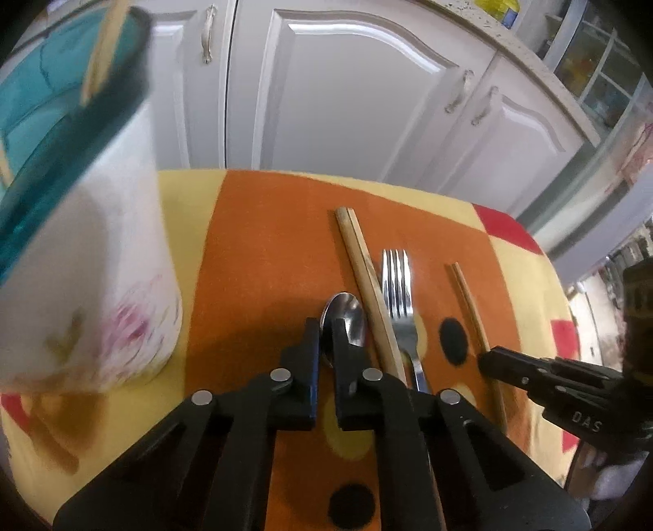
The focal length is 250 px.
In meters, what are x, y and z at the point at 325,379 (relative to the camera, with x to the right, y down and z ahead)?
(0.001, 0.060, 0.125)

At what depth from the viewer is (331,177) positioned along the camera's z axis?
0.681ft

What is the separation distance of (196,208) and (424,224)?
0.185 m

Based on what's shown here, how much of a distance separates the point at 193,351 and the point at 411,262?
15.7 centimetres

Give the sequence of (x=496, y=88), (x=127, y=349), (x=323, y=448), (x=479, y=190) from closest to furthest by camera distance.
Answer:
(x=127, y=349) → (x=323, y=448) → (x=496, y=88) → (x=479, y=190)

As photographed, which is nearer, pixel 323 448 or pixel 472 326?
pixel 323 448

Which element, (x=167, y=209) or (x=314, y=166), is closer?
(x=167, y=209)

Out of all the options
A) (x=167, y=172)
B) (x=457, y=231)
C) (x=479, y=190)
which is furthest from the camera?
(x=479, y=190)

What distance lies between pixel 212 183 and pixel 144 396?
155mm

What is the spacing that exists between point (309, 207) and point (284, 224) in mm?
25

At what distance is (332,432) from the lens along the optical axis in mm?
111

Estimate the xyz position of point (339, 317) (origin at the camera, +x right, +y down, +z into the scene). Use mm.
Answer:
(9, 26, 127)

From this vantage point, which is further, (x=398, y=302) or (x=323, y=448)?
(x=398, y=302)

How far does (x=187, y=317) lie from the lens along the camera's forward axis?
0.404ft

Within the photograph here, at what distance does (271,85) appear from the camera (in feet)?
1.129

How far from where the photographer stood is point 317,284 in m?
0.153

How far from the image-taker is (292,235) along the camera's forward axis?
0.167 meters

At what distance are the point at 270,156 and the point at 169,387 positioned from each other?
1.587ft

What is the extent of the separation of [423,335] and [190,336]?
5.59 inches

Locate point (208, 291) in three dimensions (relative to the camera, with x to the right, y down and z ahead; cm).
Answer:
(-6.6, 1.4, 13.4)

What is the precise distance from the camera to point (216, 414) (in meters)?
0.063

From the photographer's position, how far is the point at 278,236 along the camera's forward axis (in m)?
0.163

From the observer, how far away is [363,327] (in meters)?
0.137
